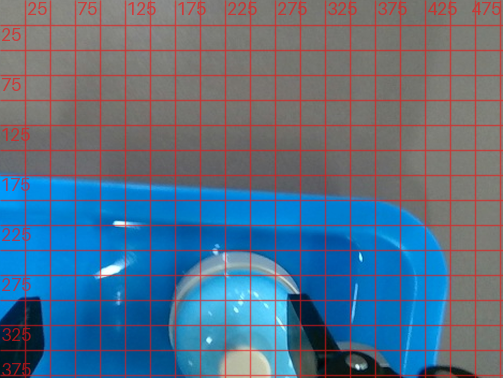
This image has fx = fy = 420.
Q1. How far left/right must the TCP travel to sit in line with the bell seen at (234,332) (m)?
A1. Right by 0.028 m

